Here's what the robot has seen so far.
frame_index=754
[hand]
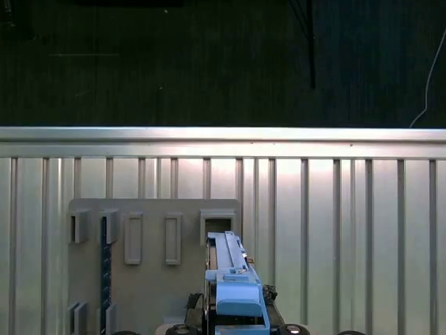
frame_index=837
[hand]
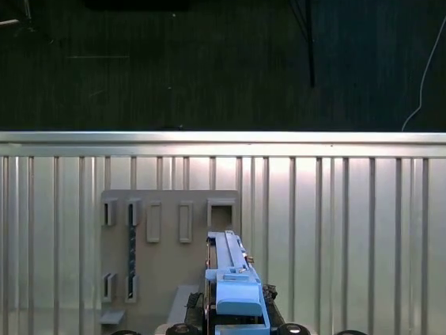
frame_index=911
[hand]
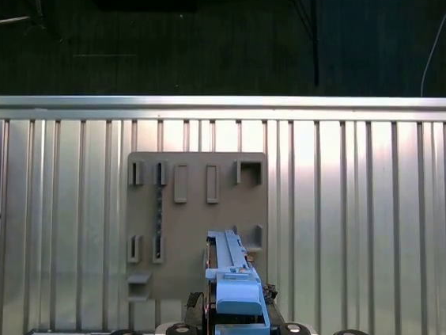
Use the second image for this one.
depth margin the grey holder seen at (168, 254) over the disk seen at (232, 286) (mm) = 320
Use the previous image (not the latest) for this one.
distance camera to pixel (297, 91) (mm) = 1282
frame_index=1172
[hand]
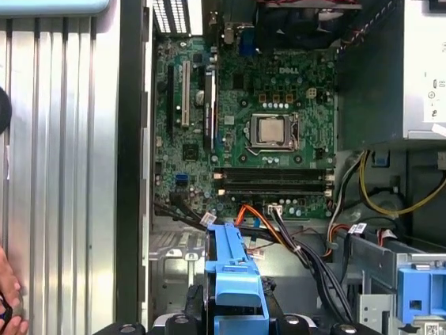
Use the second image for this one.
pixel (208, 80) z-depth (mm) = 1273
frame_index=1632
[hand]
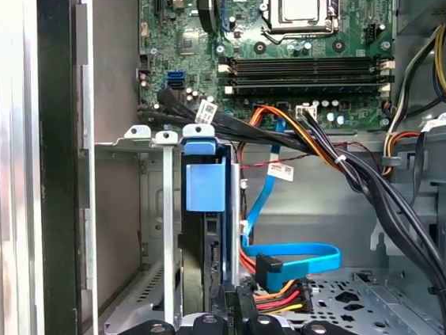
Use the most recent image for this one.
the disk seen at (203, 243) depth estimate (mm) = 178
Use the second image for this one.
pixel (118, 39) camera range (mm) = 1267
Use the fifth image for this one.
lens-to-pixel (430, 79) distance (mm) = 309
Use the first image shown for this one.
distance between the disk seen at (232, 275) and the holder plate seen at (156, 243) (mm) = 228
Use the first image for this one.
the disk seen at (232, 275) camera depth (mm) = 153
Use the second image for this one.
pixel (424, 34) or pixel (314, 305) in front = pixel (314, 305)
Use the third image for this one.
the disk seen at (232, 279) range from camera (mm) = 144
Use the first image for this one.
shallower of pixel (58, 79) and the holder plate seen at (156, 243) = holder plate seen at (156, 243)
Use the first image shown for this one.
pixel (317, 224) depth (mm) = 385
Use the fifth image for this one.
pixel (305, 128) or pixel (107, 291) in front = pixel (107, 291)
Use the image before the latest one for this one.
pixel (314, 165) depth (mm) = 433
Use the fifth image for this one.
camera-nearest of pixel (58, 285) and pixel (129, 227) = pixel (58, 285)
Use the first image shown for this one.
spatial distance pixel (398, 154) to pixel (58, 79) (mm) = 1191
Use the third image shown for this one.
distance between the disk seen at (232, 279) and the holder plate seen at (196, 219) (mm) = 315
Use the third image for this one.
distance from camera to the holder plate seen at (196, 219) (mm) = 455
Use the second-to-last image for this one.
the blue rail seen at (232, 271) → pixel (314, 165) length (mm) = 319
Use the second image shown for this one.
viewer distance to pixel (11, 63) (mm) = 1259
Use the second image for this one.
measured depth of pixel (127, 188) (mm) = 463
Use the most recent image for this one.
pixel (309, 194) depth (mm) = 329
